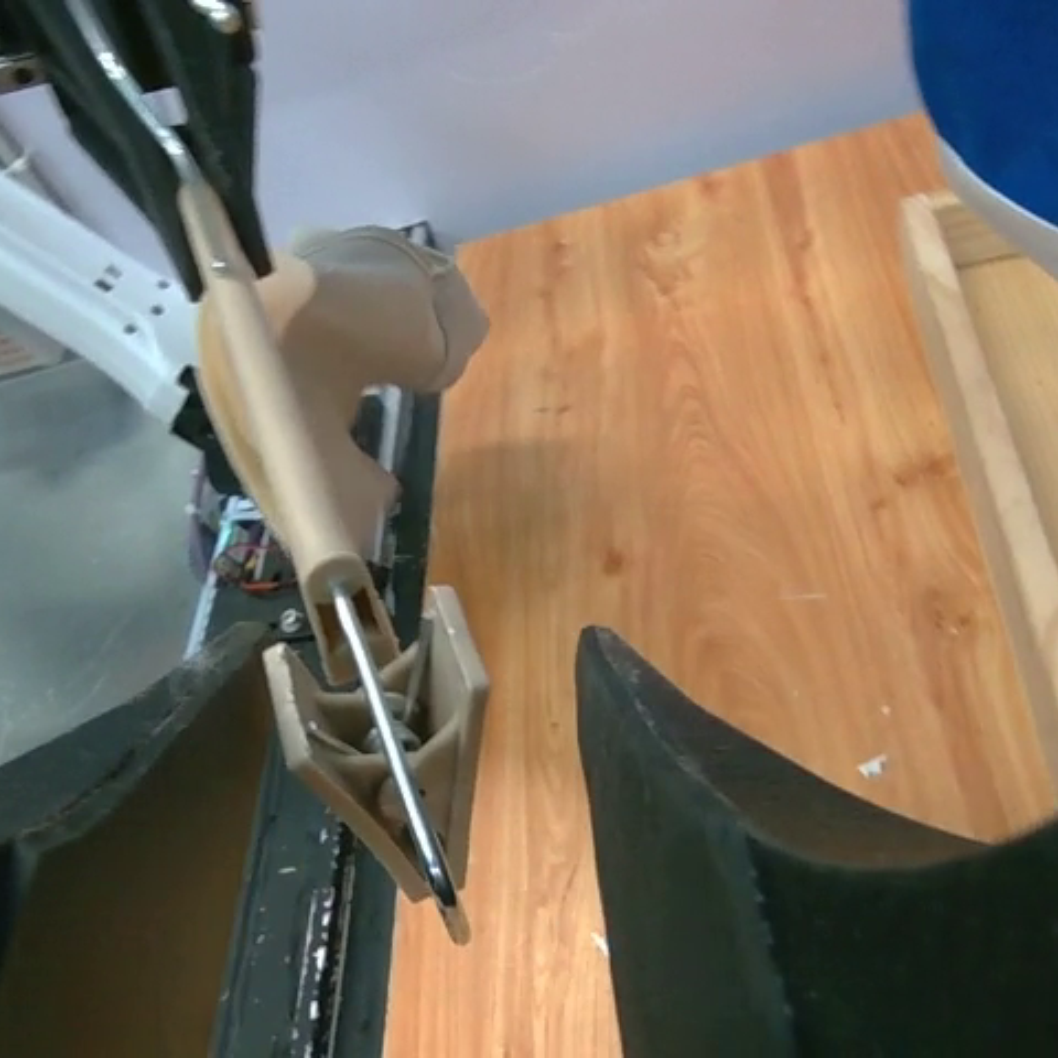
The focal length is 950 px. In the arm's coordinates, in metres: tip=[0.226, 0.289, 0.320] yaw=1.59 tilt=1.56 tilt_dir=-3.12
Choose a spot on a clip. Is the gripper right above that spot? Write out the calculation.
Clip: pixel (455, 684)
Going straight down, the gripper lands at: (425, 648)
Offset right in the picture ≈ 0.010 m
Offset up in the picture ≈ -0.015 m
Picture right, in the arm's axes = (cos(yaw), sin(yaw)) = (cos(1.59), sin(1.59)) = (-0.019, 1.000)
Picture up, in the arm's axes = (-sin(yaw), cos(yaw)) = (-1.000, -0.019)
Move = offset right × picture right + offset up × picture up = 0.010 × (-0.019, 1.000) + (-0.015) × (-1.000, -0.019) = (0.015, 0.010) m
Goal = tip + move = (0.226, 0.289) + (0.015, 0.010) = (0.241, 0.299) m
Distance to move = √(0.015² + 0.010²) = 0.018 m
Lined up (within 0.02 m)? 0.018 < 0.02, so yes
